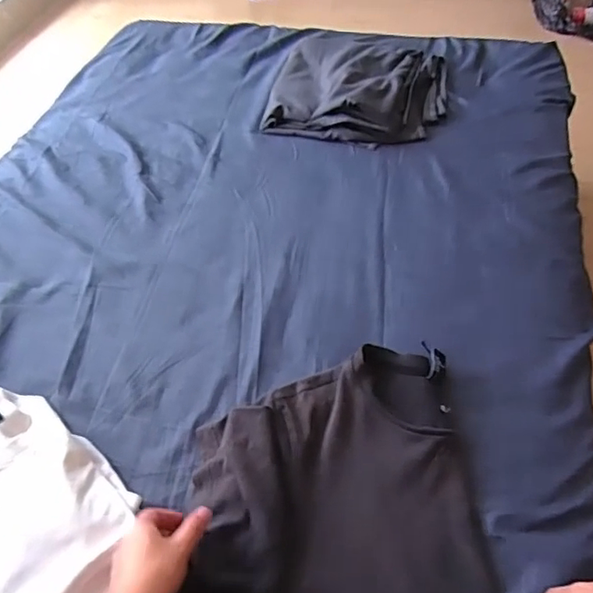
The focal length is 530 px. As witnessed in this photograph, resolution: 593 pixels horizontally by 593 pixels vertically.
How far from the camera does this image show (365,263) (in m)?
0.73

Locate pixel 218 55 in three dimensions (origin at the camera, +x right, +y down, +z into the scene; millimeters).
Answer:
(-163, -509, 1107)

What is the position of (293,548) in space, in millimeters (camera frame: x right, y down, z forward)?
(-3, 243, 507)

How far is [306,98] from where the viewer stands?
924 mm

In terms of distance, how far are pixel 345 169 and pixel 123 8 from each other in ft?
5.56

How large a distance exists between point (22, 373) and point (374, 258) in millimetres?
489

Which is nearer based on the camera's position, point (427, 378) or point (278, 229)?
point (427, 378)

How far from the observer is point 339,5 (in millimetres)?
1877

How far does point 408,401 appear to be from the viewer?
58.3cm

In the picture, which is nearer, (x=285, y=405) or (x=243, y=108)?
(x=285, y=405)

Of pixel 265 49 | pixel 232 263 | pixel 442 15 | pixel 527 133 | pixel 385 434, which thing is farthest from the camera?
pixel 442 15

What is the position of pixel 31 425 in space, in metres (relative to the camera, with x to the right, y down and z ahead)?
(-0.306, 0.149, 0.607)

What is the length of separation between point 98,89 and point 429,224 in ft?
2.40

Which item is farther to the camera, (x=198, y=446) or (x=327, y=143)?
(x=327, y=143)

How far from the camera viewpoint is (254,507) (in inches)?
20.72

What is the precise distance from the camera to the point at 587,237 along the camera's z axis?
1293 mm

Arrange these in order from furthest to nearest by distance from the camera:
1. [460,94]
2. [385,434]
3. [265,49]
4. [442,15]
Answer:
1. [442,15]
2. [265,49]
3. [460,94]
4. [385,434]

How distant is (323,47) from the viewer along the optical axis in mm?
1042

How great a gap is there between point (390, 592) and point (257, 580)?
12.3 centimetres

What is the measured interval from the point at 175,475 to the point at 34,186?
1.886 ft

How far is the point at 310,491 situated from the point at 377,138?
1.938 ft

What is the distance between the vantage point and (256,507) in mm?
526

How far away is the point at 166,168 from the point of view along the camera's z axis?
0.90 metres
